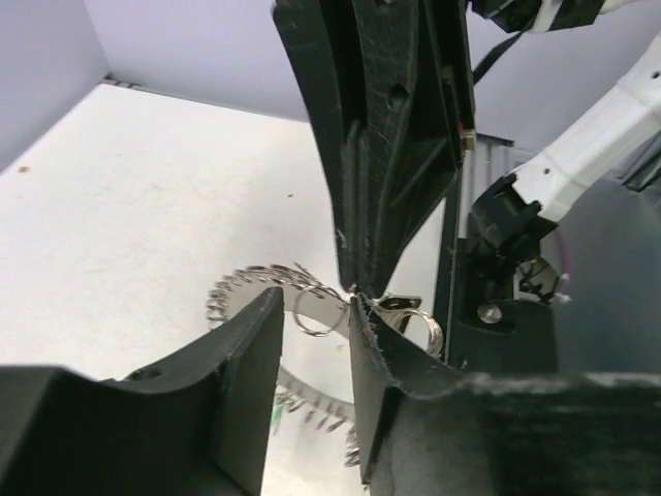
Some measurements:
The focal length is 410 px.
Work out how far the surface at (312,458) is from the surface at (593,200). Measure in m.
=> roughly 0.610 m
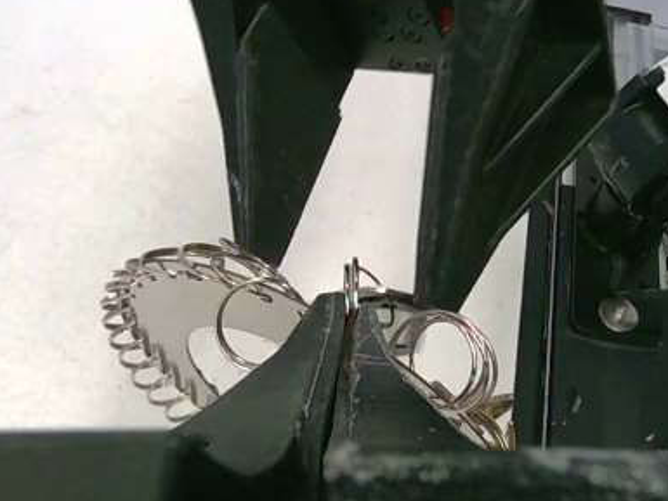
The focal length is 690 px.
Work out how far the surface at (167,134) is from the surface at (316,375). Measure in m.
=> roughly 0.537 m
